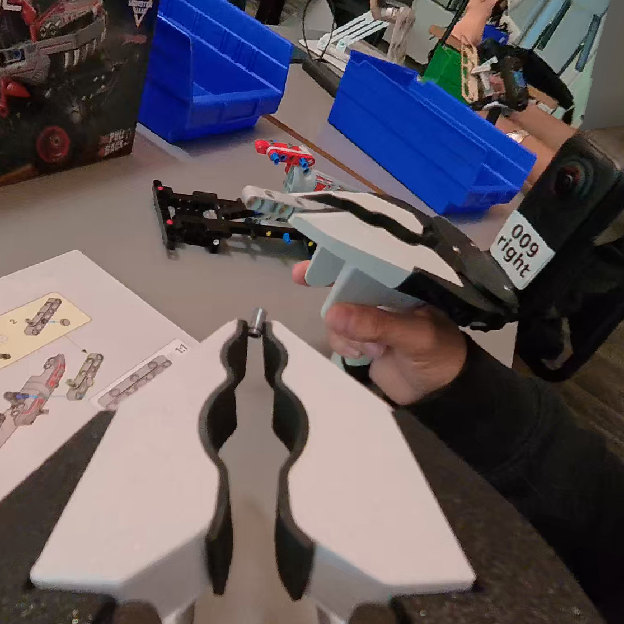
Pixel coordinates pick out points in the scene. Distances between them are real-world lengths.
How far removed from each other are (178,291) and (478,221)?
1.965 feet

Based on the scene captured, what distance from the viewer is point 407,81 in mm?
926

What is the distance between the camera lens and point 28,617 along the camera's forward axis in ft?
0.165

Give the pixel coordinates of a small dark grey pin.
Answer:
(256,319)

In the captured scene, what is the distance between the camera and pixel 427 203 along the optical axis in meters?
0.744

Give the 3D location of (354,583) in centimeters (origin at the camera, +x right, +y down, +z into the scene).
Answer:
(0.6, 4.0, 6.2)

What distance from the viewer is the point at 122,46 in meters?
0.366

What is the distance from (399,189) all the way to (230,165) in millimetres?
307

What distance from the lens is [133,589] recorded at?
5.6 cm

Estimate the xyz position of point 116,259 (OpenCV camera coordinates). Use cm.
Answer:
(-14.6, -3.6, 32.4)

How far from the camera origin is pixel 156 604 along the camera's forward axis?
0.059 meters

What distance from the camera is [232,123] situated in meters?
0.578

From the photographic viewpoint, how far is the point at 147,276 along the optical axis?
0.327 meters

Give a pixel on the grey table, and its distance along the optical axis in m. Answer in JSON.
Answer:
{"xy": [68, 233], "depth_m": 0.321}
